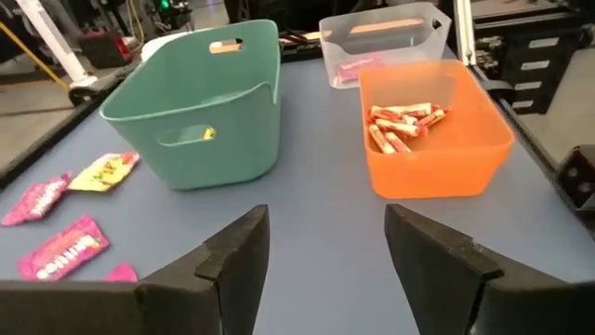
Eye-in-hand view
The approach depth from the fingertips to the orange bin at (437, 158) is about 15.3 centimetres.
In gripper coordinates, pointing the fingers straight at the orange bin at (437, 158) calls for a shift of 10.9 centimetres right and 2.4 centimetres down.
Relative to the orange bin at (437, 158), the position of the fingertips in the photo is lower.
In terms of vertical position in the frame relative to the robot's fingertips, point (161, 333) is further down.
